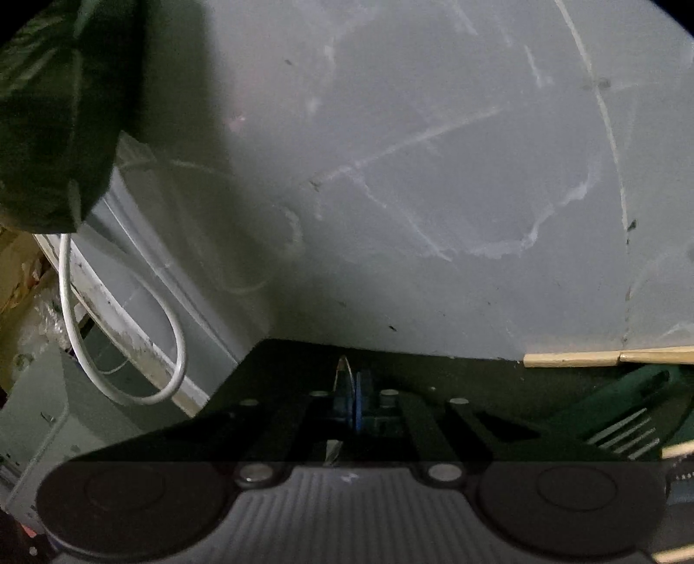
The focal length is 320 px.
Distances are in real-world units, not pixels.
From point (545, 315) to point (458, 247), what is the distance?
5.8cm

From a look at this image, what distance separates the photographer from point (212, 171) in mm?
215

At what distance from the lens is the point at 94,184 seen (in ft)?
0.738

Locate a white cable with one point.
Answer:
(181, 348)

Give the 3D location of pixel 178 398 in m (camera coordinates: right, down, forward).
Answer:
(-0.339, 0.198, 0.552)

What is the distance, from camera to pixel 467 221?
0.136 m

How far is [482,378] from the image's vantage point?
176 millimetres

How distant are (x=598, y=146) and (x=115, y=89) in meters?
0.299

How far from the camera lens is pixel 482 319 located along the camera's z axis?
171 mm

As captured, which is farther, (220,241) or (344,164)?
(220,241)

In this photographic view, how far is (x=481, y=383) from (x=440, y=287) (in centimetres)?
6.2

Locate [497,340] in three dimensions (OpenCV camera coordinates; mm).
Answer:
(87, 24, 175)

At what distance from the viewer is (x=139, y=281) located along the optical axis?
1.583 feet

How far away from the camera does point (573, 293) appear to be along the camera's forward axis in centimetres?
12.5

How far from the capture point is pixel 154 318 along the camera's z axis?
0.507 metres

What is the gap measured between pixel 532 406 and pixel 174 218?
1.211 ft

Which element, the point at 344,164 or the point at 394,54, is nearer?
the point at 394,54

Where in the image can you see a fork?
(625, 436)

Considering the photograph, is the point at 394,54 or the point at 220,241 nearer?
the point at 394,54
